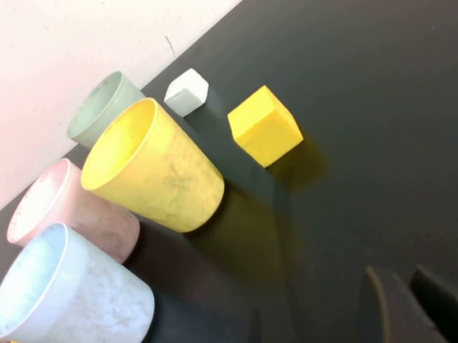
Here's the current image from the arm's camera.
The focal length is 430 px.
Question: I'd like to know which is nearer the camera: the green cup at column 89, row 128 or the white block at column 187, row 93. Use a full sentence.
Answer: Of the green cup at column 89, row 128 and the white block at column 187, row 93, the lower depth value goes to the green cup.

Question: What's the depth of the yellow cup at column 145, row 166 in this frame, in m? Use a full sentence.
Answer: From the lens, the yellow cup at column 145, row 166 is about 0.278 m away.

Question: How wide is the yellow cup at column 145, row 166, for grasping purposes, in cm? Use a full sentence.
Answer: Measured across, the yellow cup at column 145, row 166 comes to 6.7 cm.

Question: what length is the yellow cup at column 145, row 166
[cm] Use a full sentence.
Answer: A ruler laid along the yellow cup at column 145, row 166 would read about 10.4 cm.

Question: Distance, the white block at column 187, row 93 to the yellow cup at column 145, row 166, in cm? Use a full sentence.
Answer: The distance from the white block at column 187, row 93 to the yellow cup at column 145, row 166 is 18.7 cm.

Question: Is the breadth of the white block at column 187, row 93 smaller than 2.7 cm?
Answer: No.

